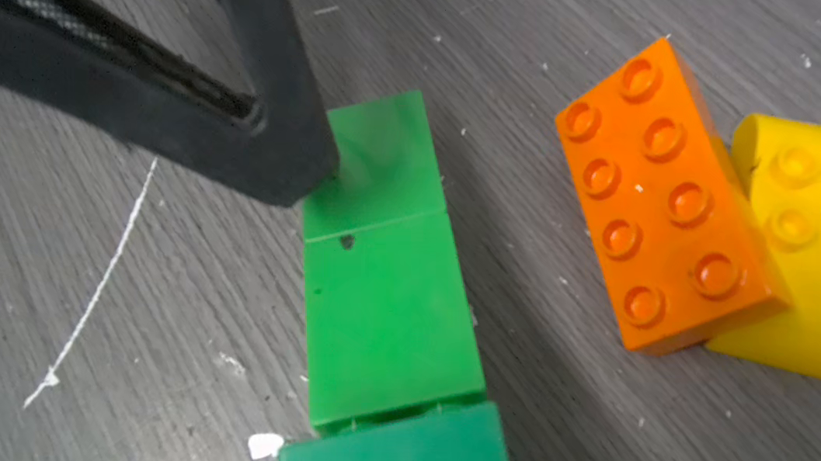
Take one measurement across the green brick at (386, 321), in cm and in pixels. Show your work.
Real size ≈ 3.1 cm
Edges: (306, 340), (467, 303)
Size in the image = √((467 - 306)² + (340 - 303)²) = 165 px
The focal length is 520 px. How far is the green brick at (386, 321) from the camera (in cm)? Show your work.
Distance = focal length · real size / size in the image = 520 · 3.1 / 165 = 9.8 cm
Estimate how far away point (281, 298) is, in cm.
15.0
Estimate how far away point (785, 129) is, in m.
0.130
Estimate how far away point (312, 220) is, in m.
0.115
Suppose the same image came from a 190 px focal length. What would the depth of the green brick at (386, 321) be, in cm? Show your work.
Distance = focal length · real size / size in the image = 190 · 3.1 / 165 = 3.6 cm
